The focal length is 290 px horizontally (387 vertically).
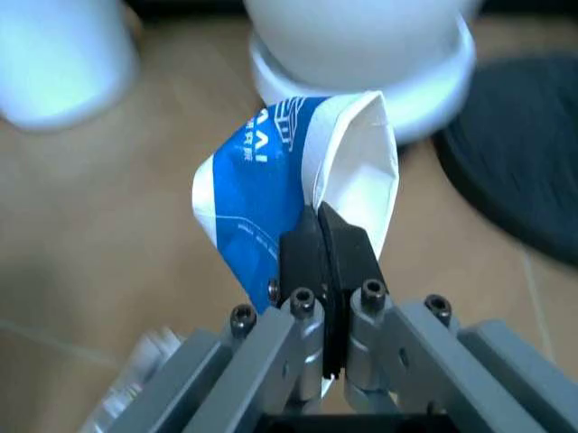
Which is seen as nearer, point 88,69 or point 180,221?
point 180,221

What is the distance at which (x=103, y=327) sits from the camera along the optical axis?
402 mm

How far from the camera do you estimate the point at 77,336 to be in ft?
1.311

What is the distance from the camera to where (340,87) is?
42.8cm

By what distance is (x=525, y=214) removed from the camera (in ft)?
1.236

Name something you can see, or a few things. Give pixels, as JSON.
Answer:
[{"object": "blue-and-white wrapper", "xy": [293, 185]}]

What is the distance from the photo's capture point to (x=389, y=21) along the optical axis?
348 mm

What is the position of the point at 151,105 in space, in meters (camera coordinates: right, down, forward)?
(-0.344, -0.217, 0.738)

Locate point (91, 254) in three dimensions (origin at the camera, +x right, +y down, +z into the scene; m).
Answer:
(-0.324, 0.045, 0.480)

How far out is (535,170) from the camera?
1.328 ft

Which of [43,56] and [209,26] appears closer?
[43,56]

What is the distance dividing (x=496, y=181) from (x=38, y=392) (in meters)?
0.650

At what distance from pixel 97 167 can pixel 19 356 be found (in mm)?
319

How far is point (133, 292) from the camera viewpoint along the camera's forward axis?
0.429 metres

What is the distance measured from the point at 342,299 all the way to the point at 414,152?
0.490 m

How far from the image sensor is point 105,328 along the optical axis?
0.402 m

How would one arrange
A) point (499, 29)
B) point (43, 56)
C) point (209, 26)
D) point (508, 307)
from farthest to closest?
point (209, 26) > point (499, 29) > point (43, 56) > point (508, 307)

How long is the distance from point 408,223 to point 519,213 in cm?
13.8
